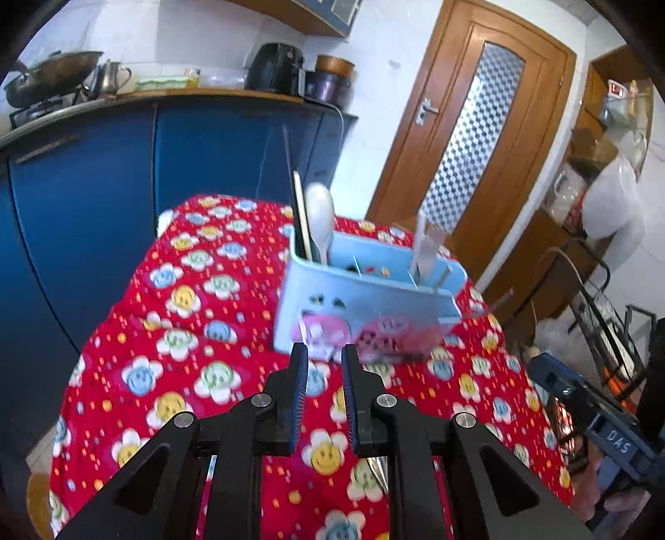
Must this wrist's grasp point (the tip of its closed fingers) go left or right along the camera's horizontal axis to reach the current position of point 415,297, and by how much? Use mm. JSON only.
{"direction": "right", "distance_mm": 74}

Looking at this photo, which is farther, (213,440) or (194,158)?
(194,158)

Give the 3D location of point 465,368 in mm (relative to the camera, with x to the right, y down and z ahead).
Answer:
(179, 108, 285)

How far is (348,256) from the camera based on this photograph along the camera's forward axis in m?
0.250

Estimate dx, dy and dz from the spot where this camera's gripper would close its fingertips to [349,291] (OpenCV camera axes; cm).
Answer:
(1.8, -2.9, 6.9)

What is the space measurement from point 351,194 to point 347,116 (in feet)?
1.699

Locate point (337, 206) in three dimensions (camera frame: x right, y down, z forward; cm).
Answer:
(7.4, -53.1, 169.3)

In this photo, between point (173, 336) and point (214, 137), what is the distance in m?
0.646

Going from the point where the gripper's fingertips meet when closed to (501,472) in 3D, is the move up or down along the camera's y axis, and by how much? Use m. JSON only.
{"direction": "down", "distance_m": 0.016}

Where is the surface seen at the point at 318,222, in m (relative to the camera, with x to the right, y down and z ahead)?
(-0.007, -0.055, 0.222)

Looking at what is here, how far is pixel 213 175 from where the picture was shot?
70.3cm

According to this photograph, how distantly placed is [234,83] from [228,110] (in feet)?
1.112

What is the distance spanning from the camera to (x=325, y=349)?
243mm

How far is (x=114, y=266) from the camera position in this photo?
516 mm

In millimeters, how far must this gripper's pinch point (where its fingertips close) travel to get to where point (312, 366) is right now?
121

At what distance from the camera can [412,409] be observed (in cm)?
7.2

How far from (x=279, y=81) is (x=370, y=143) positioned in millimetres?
705

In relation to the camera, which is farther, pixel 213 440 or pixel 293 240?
pixel 293 240

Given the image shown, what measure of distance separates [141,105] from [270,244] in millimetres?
468

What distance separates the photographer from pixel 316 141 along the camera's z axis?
113.8 centimetres

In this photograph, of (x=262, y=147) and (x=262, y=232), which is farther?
(x=262, y=147)

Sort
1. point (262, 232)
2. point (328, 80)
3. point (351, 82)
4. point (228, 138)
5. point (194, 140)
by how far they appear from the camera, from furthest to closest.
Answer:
point (351, 82)
point (328, 80)
point (228, 138)
point (194, 140)
point (262, 232)

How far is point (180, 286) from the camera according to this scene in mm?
264

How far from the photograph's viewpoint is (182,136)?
20.02 inches

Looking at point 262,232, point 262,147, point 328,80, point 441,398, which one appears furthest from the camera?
point 328,80

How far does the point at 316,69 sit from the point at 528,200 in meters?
1.429

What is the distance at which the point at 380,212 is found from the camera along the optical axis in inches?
62.49
